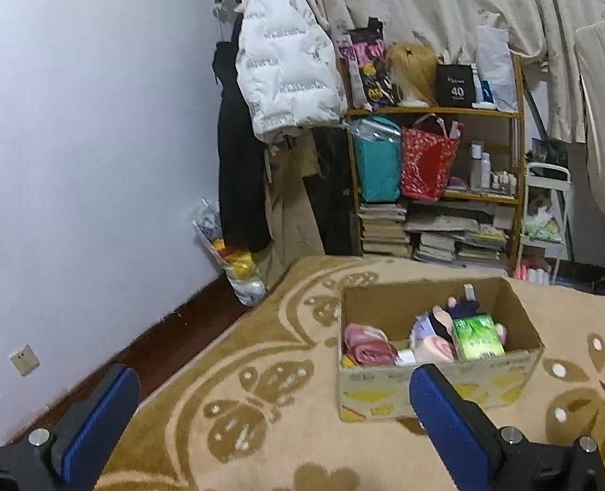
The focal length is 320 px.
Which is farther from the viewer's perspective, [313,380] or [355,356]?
[313,380]

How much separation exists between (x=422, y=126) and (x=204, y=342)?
1253mm

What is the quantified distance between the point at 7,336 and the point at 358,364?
1.047m

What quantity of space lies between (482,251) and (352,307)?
1017mm

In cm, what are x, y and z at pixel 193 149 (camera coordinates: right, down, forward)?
(-45.2, -41.6, 126.8)

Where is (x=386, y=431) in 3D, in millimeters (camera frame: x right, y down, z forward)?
(107, 222, 332)

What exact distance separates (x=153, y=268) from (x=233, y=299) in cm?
46.5

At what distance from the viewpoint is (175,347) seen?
4.082ft

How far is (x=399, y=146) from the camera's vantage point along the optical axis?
1.100m

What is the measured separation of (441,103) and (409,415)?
1104mm

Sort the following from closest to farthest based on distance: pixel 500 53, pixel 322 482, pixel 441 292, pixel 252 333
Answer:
pixel 322 482 < pixel 441 292 < pixel 252 333 < pixel 500 53

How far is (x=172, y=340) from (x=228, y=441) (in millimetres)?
1016

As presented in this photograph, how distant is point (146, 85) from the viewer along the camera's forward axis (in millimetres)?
1031

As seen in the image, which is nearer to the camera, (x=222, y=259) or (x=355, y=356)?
(x=355, y=356)

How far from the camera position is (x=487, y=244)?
3.791 ft

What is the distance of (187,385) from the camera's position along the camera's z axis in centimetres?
44.4

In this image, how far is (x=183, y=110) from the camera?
47.07 inches

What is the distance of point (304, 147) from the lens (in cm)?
124.2

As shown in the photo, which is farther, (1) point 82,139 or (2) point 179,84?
(2) point 179,84

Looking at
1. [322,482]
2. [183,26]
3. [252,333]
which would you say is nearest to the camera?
[322,482]

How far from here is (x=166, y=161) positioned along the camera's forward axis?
1.164 m

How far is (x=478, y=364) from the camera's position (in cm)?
28.6

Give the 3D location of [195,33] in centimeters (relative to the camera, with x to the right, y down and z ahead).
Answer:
(-45.9, -98.8, 117.7)
